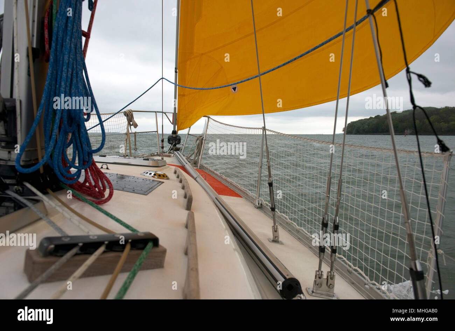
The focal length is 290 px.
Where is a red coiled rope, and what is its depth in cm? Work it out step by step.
Position in the image: (93, 184)
Endpoints: (62, 157), (110, 198)
Size in the image = √((110 - 62)² + (198 - 157)²) = 63 px
Physical size ≈ 23.3 cm
Distance from the camera = focal length · physical size / size in the image = 290 · 23.3 / 63 = 107.3 cm
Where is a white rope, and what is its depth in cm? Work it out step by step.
Position in the image: (57, 208)
Endpoints: (23, 182), (89, 232)
Size in the image = √((89 - 23)² + (232 - 182)²) = 83 px
Physical size ≈ 22.8 cm
Distance from the camera = focal length · physical size / size in the image = 290 · 22.8 / 83 = 79.7 cm
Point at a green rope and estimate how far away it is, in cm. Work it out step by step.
Position in the image: (100, 209)
Endpoints: (60, 183), (138, 231)
Size in the image = √((138 - 60)² + (231 - 183)²) = 92 px
Physical size ≈ 25.9 cm
Distance from the camera = focal length · physical size / size in the image = 290 · 25.9 / 92 = 81.6 cm
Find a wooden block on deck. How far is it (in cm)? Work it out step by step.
Position in the image: (95, 269)
Endpoints: (23, 268), (164, 258)
Size in the image = √((164 - 23)² + (268 - 258)²) = 141 px
Physical size ≈ 31.0 cm
Distance from the camera = focal length · physical size / size in the image = 290 · 31.0 / 141 = 63.8 cm
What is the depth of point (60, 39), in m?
0.899
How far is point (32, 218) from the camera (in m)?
0.823
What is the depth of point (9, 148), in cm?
93.1
